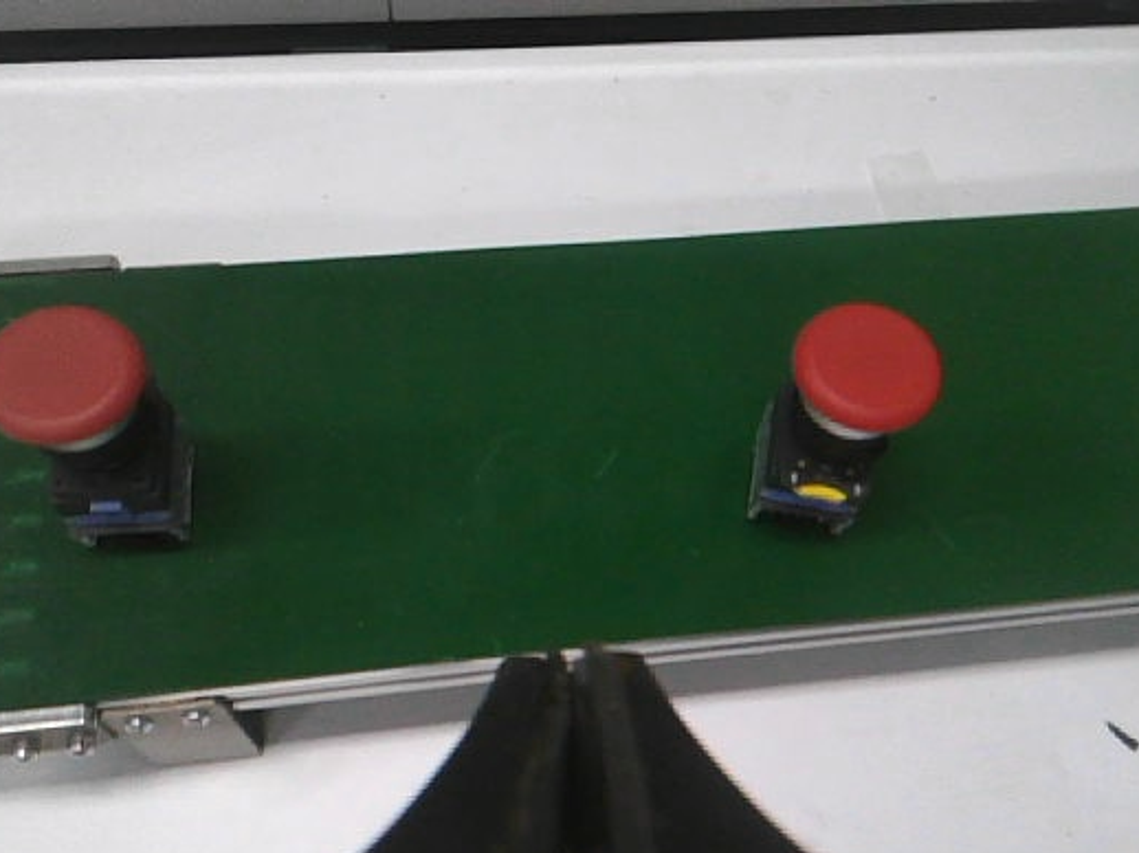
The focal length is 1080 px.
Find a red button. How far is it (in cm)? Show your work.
Location: (867, 363)
Endpoints: (794, 368), (942, 368)
Apparent size = 942 − 794 = 148 px
True size ≈ 3.5 cm
Depth = focal length × true size ÷ apparent size = 1080 × 3.5 ÷ 148 = 25.5 cm
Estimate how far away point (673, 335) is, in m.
0.36
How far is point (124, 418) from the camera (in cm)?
26.5
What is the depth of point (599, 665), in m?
0.11
